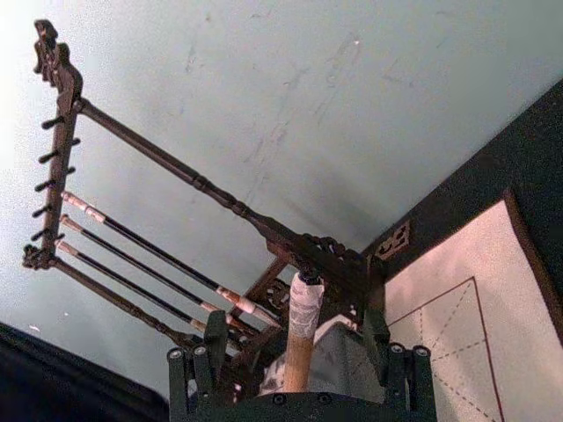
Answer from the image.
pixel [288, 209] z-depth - 443 millimeters
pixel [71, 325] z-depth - 839 millimeters
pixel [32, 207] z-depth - 585 millimeters
